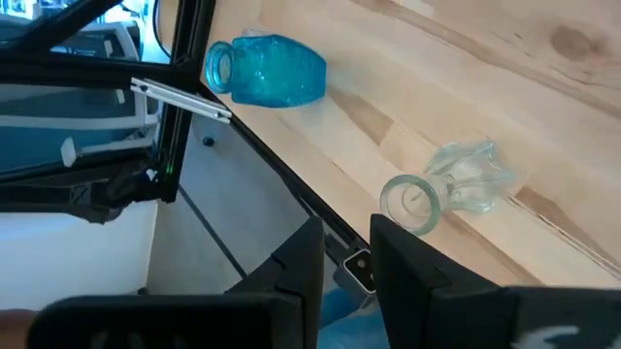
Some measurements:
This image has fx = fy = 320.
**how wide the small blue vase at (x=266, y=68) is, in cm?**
roughly 6.5 centimetres

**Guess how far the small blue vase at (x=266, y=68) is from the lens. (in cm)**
roughly 29.1 centimetres

